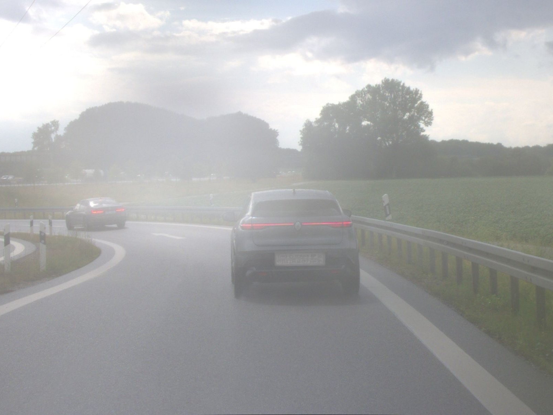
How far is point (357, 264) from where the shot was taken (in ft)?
50.6

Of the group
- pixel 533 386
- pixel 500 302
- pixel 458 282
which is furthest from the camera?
pixel 458 282

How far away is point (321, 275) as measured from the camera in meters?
15.4

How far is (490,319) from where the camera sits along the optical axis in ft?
43.5

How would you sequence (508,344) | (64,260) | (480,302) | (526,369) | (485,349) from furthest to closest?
(64,260)
(480,302)
(508,344)
(485,349)
(526,369)

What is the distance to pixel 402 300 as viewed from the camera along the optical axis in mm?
15531

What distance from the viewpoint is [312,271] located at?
1539 cm

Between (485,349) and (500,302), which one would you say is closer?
(485,349)

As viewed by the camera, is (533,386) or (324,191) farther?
(324,191)

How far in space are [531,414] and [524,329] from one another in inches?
172

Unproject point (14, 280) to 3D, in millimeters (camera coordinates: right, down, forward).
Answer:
(-4887, 1353, 22184)

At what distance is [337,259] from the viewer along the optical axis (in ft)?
50.7

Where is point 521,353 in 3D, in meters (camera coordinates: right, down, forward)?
(2.25, 1.34, 10.86)

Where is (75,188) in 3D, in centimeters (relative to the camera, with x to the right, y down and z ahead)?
(-427, -40, 2529)

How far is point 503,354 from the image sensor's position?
1069cm

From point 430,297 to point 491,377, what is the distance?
6416 mm

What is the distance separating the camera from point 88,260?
89.9 feet

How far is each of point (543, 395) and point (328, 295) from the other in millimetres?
6882

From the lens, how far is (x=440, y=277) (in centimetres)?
1943

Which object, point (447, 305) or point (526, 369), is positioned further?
point (447, 305)

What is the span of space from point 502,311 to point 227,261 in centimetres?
356

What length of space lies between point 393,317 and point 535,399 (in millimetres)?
6814

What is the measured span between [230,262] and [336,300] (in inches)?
57.6
